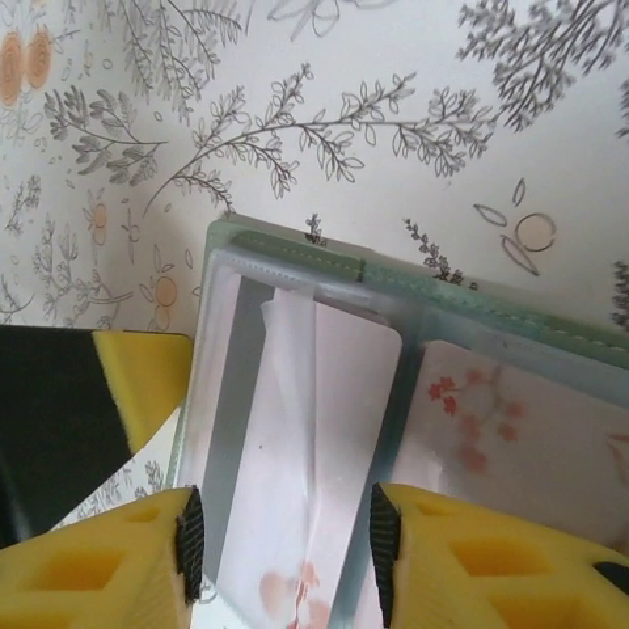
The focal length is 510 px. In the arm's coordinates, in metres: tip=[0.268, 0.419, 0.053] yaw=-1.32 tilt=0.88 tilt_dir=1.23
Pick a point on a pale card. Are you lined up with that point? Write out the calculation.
Pale card: at (311, 434)
Spot straight below the gripper: (379, 473)
Error right in the image ≈ -0.012 m
Error up in the image ≈ 0.008 m
Image right, in the arm's axes = (cos(yaw), sin(yaw)) = (cos(-1.32), sin(-1.32)) = (0.248, -0.969)
Image up, in the arm's axes = (-sin(yaw), cos(yaw)) = (0.969, 0.248)
Move = error right * image right + error up * image up = -0.012 * (0.248, -0.969) + 0.008 * (0.969, 0.248) = (0.005, 0.014) m
Goal = tip + move = (0.268, 0.419) + (0.005, 0.014) = (0.273, 0.433) m
Distance to move = sqrt(0.005^2 + 0.014^2) = 0.015 m
Lined up (within 0.02 m)? 0.015 < 0.02, so yes
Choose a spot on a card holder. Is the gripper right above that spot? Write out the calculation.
Card holder: at (448, 299)
Spot straight below the gripper: (379, 473)
Error right in the image ≈ 0.013 m
Error up in the image ≈ 0.039 m
Image right, in the arm's axes = (cos(yaw), sin(yaw)) = (cos(-1.32), sin(-1.32)) = (0.248, -0.969)
Image up, in the arm's axes = (-sin(yaw), cos(yaw)) = (0.969, 0.248)
Move = error right * image right + error up * image up = 0.013 * (0.248, -0.969) + 0.039 * (0.969, 0.248) = (0.041, -0.003) m
Goal = tip + move = (0.268, 0.419) + (0.041, -0.003) = (0.309, 0.416) m
Distance to move = sqrt(0.041^2 + (-0.003)^2) = 0.041 m
Lined up (within 0.02 m)? 0.041 >= 0.02, so no
